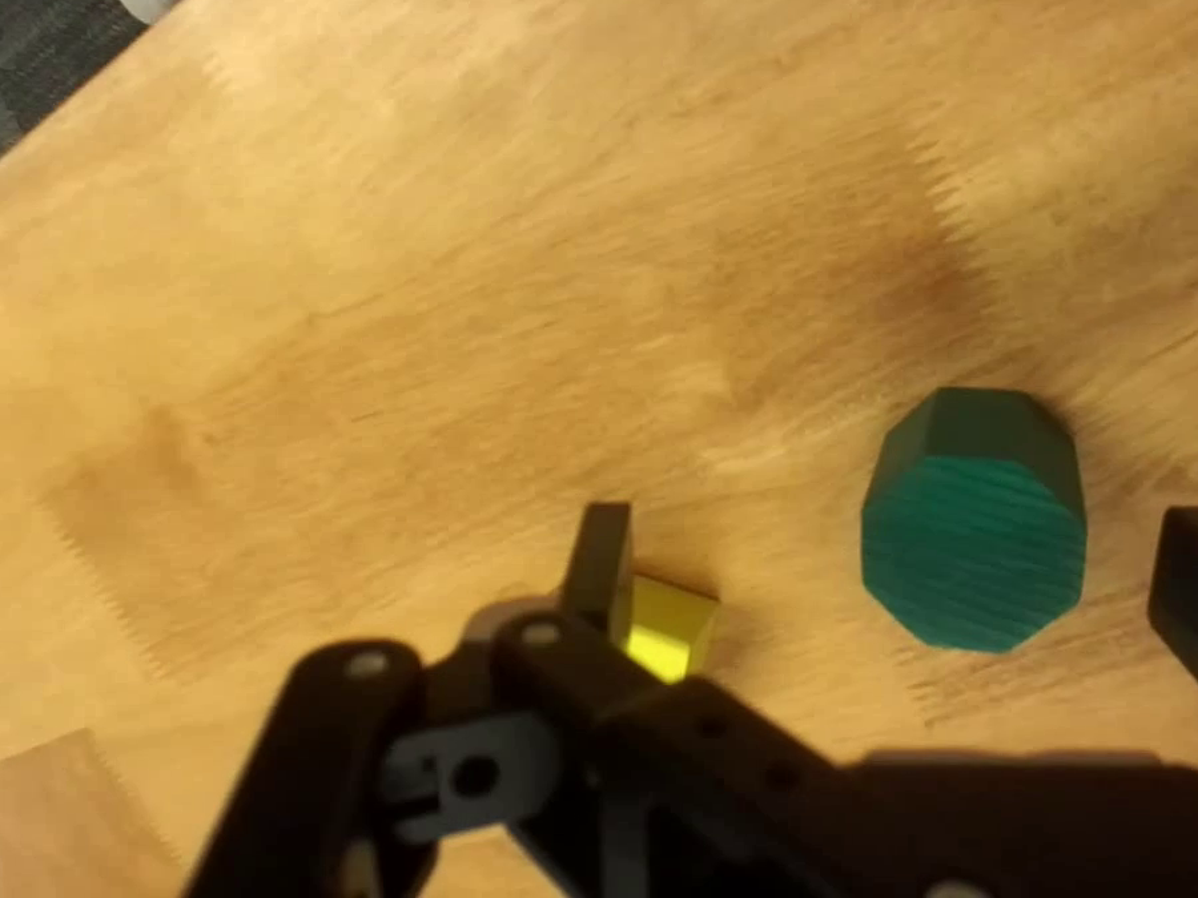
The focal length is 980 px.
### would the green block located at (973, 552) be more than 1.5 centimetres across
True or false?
true

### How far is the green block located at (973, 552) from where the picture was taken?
0.166 metres

